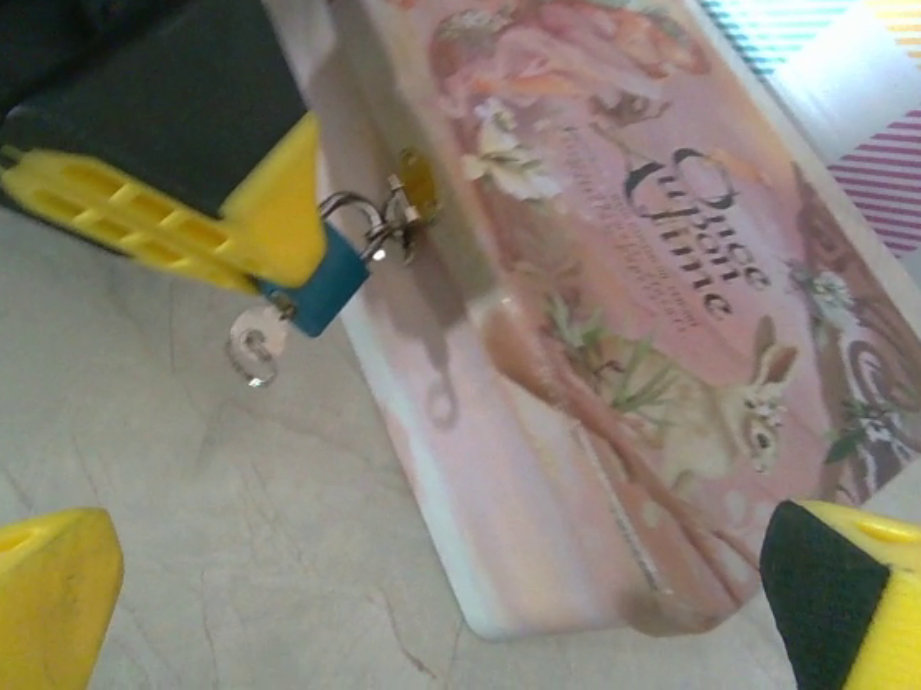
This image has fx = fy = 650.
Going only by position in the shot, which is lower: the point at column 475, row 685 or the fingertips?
the point at column 475, row 685
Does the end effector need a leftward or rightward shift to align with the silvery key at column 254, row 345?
left
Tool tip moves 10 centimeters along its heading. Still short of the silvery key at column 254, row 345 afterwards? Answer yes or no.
no
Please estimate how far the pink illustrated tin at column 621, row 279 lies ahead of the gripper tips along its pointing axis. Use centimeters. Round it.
9
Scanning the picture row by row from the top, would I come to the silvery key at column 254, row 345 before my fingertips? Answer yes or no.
yes
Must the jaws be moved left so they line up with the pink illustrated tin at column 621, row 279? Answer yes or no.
no
